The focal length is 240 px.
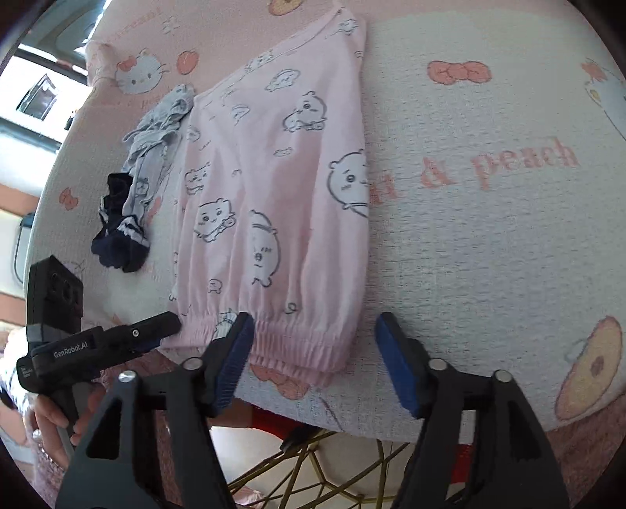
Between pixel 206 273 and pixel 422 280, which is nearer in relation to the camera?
pixel 422 280

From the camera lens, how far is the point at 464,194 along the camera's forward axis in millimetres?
105

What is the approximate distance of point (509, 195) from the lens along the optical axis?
90mm

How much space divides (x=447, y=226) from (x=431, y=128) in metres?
0.063

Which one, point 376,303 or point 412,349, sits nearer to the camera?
point 412,349

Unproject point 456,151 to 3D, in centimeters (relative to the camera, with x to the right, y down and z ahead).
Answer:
(8.1, -6.2, 10.9)

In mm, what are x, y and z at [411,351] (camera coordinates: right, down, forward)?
(38, 35, 82)

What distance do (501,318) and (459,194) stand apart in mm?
67

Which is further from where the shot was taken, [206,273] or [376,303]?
[206,273]

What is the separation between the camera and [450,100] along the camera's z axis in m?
0.111

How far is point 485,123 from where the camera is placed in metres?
0.098

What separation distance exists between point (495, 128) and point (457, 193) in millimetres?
54

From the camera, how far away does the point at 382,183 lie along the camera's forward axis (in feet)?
0.428

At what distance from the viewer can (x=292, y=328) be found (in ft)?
0.429

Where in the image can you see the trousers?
(274, 176)

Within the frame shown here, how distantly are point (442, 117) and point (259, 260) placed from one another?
0.475ft

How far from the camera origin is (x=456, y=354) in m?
0.098

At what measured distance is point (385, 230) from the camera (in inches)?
4.98

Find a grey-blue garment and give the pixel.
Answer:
[156, 129]
